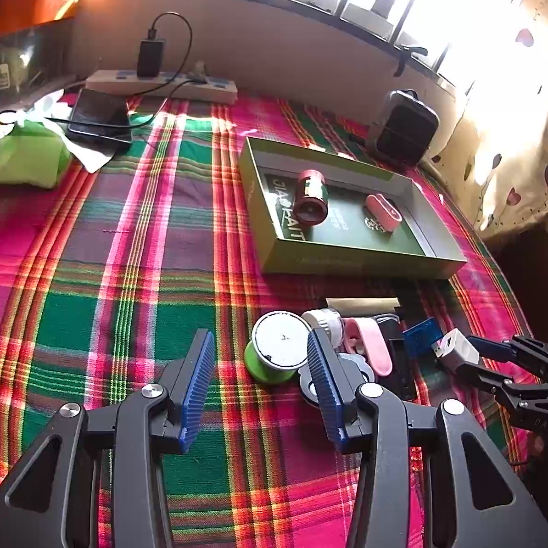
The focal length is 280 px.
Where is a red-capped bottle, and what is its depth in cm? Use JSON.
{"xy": [311, 195], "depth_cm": 23.5}
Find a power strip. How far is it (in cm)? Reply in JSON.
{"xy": [163, 82], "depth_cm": 36.2}
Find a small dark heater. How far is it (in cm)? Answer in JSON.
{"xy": [406, 128], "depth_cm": 39.9}
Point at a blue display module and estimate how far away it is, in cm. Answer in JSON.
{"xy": [422, 337], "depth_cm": 19.6}
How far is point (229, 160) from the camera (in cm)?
29.1
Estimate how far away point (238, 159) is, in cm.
29.6
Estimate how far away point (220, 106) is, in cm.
39.6
